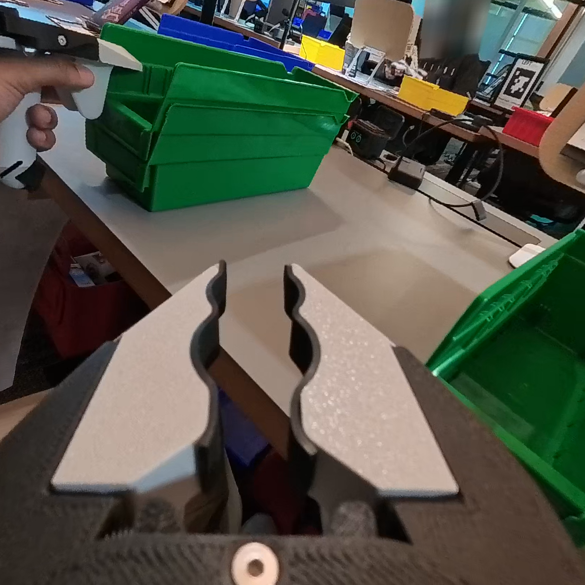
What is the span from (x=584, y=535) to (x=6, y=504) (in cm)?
22.7

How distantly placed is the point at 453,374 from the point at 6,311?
2.534ft

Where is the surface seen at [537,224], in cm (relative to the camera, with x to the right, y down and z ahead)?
(153.7, -43.1, 264.5)

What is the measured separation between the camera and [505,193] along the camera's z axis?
2.258 m

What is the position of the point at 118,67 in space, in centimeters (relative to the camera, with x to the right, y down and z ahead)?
(-15.1, -19.2, 32.4)

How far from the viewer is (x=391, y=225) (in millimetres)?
548

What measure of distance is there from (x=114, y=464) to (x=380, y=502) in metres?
0.045

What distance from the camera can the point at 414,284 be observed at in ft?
1.393

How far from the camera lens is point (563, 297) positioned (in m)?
0.416

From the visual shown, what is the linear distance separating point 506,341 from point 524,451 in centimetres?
21.7

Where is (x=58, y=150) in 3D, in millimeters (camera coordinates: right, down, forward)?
(-251, -150, 394)

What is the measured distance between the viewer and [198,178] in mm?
379

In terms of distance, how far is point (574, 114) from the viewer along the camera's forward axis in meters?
0.507

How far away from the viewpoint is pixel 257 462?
1.779ft

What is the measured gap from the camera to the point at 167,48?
1.181 ft

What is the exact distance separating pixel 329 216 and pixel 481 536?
0.462m

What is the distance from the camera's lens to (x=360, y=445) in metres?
0.071

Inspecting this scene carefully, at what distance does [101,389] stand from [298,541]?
0.162 feet
